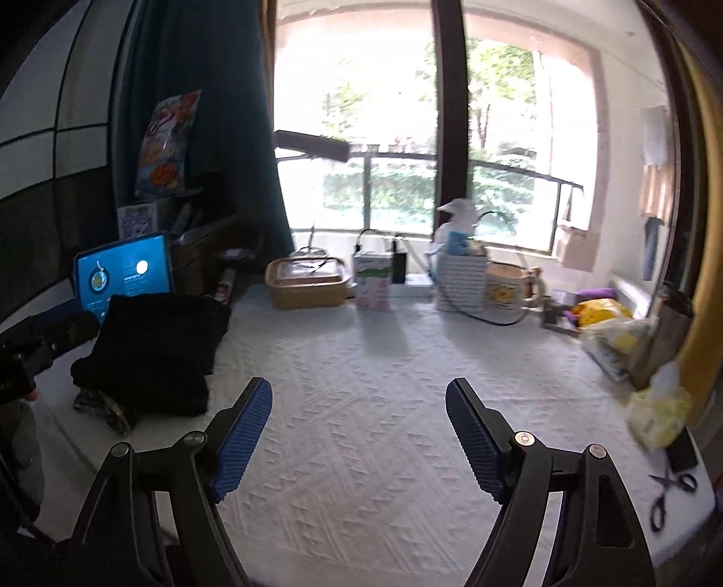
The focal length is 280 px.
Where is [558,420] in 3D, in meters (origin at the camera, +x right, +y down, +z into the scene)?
(0.246, 0.139, 0.260)

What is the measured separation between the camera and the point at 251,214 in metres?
0.56

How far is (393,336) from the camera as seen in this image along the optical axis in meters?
0.44

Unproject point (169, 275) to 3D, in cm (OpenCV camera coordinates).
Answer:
(-39.0, -6.6, 47.5)

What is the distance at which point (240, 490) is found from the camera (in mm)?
202

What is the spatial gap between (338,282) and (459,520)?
426mm

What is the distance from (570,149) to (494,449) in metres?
2.46

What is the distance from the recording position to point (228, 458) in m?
0.07

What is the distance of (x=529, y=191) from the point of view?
68.35 inches

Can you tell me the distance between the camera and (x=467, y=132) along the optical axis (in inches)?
18.95

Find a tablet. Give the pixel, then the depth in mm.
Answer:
[124,271], 419 mm

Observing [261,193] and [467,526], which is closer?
[467,526]

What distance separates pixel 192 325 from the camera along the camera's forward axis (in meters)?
0.34

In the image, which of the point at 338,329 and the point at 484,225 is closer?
the point at 338,329

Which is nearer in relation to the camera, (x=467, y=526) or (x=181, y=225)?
(x=467, y=526)

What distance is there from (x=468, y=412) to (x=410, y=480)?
0.18 m

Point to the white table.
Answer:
(384, 384)

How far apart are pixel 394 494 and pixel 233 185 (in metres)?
0.63

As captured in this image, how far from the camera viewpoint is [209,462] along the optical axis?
64 millimetres
